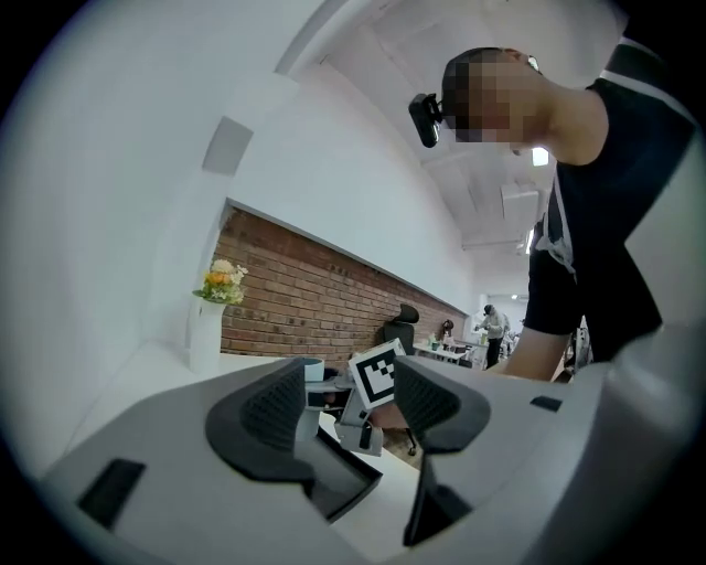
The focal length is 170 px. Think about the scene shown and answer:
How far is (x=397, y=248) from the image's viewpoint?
1.473m

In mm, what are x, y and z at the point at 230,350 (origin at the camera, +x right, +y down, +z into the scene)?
(-646, 370, 727)

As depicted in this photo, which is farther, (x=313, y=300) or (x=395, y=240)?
(x=395, y=240)

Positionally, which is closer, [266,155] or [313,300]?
[266,155]

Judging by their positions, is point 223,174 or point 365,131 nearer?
point 223,174

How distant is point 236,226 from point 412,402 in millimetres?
996

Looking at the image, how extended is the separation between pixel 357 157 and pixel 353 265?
2.828 feet

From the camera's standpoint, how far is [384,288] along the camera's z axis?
1563 millimetres

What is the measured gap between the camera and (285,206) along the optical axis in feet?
2.595

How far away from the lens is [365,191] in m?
1.188

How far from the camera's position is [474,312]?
3.881 meters

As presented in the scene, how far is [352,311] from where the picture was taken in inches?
51.16

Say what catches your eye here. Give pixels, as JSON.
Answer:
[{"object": "cup", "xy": [312, 366]}]

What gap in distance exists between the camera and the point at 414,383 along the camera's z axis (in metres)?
0.074

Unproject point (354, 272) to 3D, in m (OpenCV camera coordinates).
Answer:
(0.019, -0.067, 1.311)

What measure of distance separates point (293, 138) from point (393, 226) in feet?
3.374

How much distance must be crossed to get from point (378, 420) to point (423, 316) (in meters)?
2.211

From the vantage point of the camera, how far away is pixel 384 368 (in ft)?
0.603
